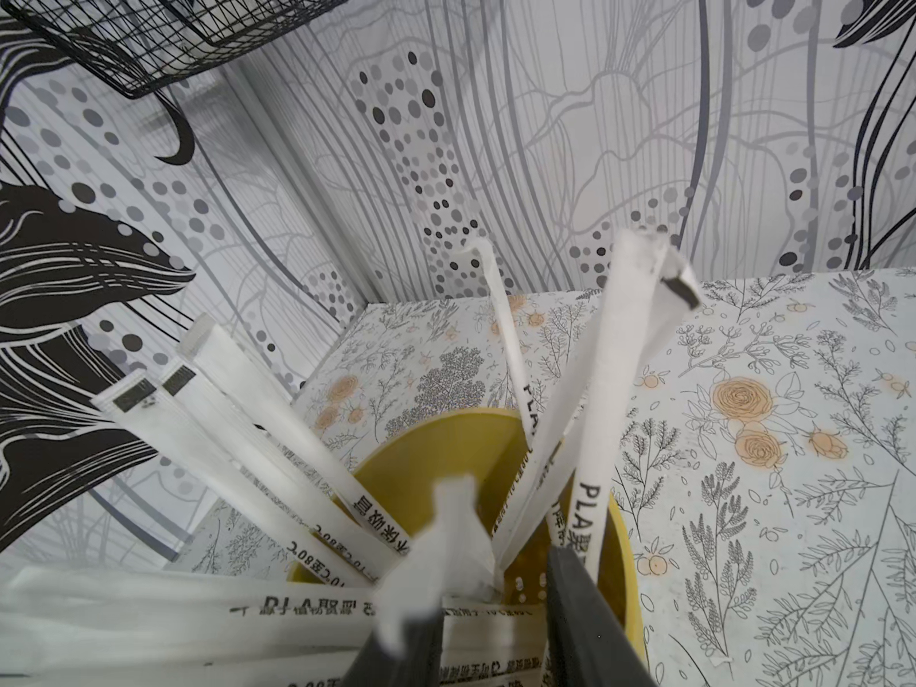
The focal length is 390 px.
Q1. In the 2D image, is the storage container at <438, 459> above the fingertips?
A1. Yes.

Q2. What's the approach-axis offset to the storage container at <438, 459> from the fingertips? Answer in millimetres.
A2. About 65 mm.

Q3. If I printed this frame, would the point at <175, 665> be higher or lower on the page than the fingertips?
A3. In the frame, the point at <175, 665> appears lower than the fingertips.

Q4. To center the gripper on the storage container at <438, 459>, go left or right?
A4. I'm going with left.

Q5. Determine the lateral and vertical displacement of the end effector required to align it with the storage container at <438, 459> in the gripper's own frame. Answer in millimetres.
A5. It's 22 mm left and 27 mm down.

